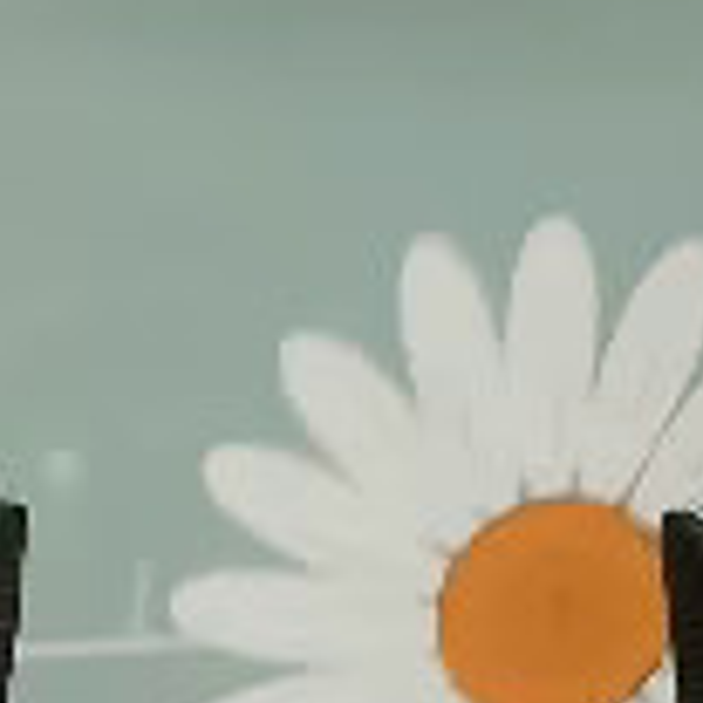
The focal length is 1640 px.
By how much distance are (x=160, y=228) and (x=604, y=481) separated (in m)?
0.077

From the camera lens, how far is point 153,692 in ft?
0.808

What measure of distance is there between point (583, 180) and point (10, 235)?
0.083 m

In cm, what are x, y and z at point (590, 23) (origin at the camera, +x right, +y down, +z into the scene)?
(3.4, -4.7, 23.4)

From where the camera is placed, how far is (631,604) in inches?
10.00

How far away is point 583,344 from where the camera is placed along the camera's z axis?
0.802ft

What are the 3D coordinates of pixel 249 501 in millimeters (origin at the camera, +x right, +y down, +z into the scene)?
(-15, 22, 242)

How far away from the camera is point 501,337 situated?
24.2 cm

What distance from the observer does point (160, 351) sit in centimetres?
23.6

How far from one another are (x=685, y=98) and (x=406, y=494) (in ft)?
0.234

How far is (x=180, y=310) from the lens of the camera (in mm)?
235

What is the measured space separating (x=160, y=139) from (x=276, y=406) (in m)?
0.042

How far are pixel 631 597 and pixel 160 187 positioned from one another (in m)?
0.096

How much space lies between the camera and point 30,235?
23.0 centimetres

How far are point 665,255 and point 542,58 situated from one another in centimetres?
3.5

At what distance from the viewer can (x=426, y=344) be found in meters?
0.241

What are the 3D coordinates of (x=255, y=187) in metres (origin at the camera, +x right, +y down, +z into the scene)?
(-0.014, -0.023, 0.233)

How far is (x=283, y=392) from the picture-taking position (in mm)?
240
